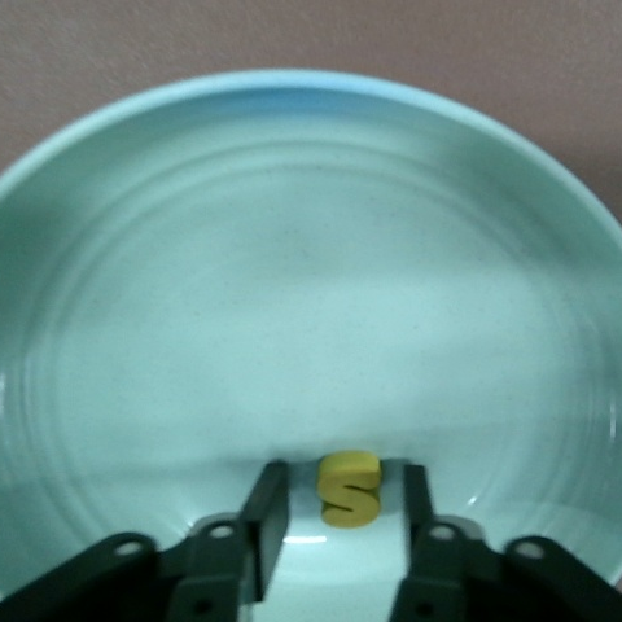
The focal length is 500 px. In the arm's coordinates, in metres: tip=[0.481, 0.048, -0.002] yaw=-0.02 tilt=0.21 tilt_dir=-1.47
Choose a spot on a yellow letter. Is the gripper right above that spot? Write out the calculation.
Yellow letter: at (349, 476)
Where the gripper would land: (347, 495)
Gap right in the picture ≈ 0.002 m
Gap up in the picture ≈ 0.014 m
Picture right, in the arm's axes = (cos(yaw), sin(yaw)) = (cos(-0.02), sin(-0.02)) = (1.000, -0.020)
Picture up, in the arm's axes = (-sin(yaw), cos(yaw)) = (0.020, 1.000)
Move = gap right × picture right + gap up × picture up = 0.002 × (1.000, -0.020) + 0.014 × (0.020, 1.000) = (0.002, 0.014) m
New position = tip + move = (0.481, 0.048) + (0.002, 0.014) = (0.483, 0.062) m
Length of the move = √(0.002² + 0.014²) = 0.014 m
Lined up (within 0.02 m)? 0.014 < 0.02, so yes
